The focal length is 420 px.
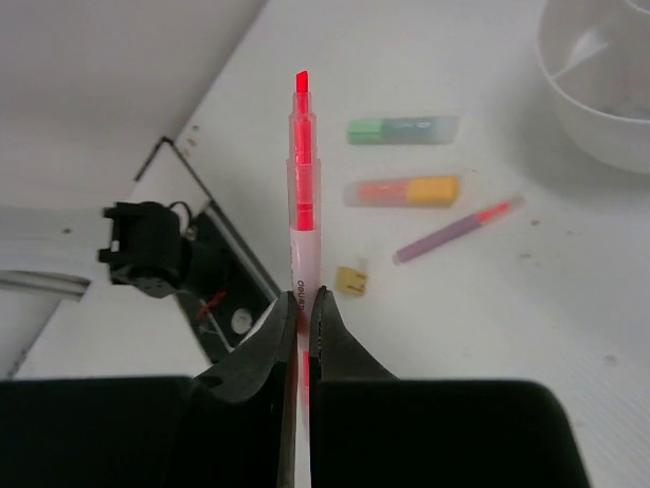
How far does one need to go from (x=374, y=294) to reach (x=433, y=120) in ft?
0.565

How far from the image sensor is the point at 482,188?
1.153 ft

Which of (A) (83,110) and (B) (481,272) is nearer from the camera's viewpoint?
(B) (481,272)

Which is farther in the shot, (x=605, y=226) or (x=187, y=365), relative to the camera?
(x=187, y=365)

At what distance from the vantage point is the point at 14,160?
23.22 inches

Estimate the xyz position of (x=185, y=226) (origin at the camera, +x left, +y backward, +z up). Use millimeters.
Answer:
(197, -591, 25)

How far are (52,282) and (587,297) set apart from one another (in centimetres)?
74.2

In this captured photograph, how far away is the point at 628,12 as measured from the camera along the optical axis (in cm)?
21.2

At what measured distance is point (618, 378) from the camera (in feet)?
0.865

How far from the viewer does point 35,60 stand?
53.9cm

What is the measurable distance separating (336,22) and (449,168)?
0.273 m

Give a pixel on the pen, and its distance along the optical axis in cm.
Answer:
(301, 201), 12.7 cm

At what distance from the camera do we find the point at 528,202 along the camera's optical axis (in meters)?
0.326

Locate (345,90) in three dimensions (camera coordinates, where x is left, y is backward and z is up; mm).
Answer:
(-24, -480, 176)

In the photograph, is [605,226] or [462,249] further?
[462,249]

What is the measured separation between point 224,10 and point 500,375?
0.618 m

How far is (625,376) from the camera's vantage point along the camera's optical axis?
0.860 ft

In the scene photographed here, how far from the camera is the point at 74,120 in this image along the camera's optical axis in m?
0.603
